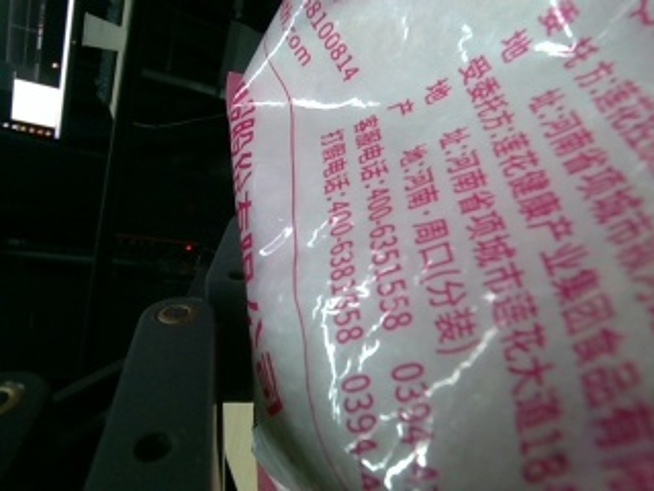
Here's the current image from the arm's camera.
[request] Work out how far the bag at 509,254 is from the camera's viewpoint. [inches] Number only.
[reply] 2.5
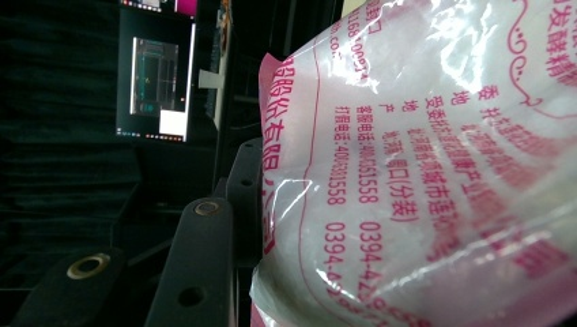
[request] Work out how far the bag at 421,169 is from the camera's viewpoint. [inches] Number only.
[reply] 3.3
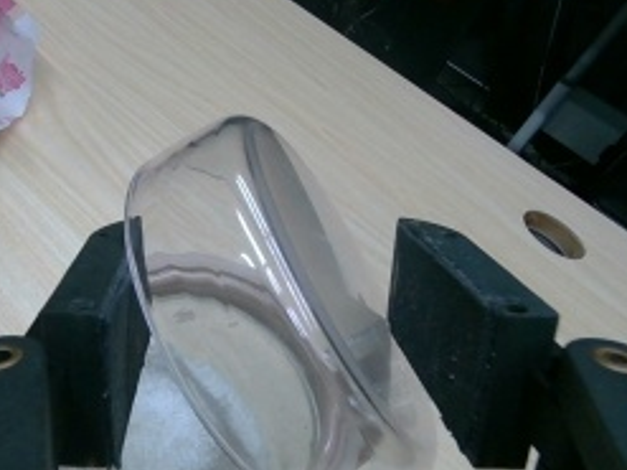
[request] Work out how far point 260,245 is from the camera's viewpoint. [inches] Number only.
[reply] 3.6
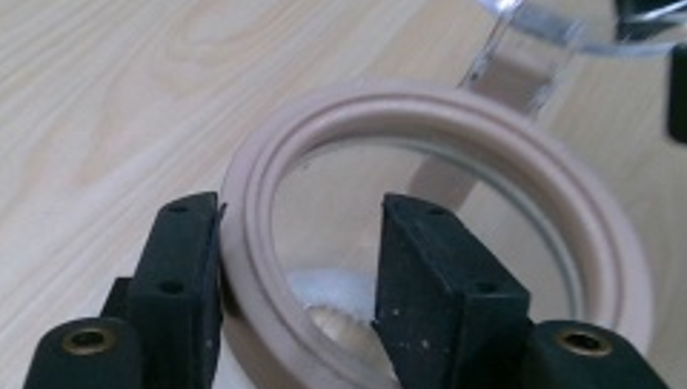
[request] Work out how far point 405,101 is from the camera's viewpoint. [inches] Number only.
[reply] 4.9
